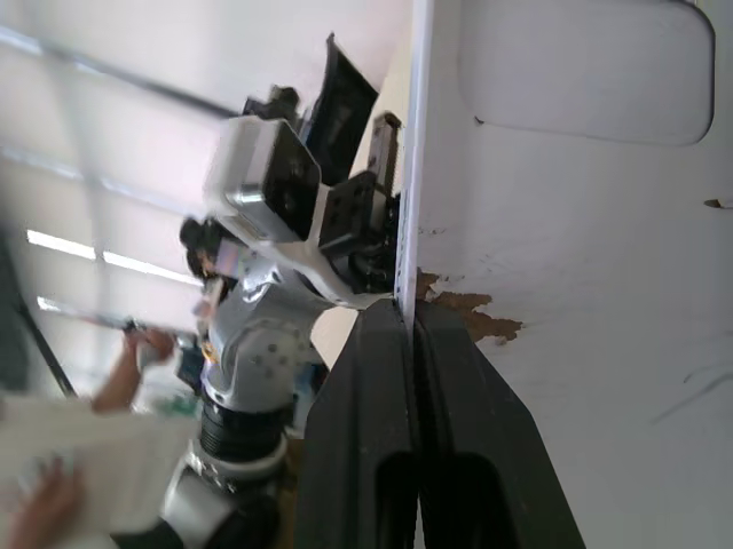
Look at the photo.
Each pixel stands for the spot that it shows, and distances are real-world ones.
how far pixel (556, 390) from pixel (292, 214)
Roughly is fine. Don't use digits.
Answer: One hundred twenty millimetres.
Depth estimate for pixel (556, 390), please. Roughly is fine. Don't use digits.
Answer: One hundred eight millimetres.
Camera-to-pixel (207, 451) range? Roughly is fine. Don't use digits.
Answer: Two hundred eighty-two millimetres.
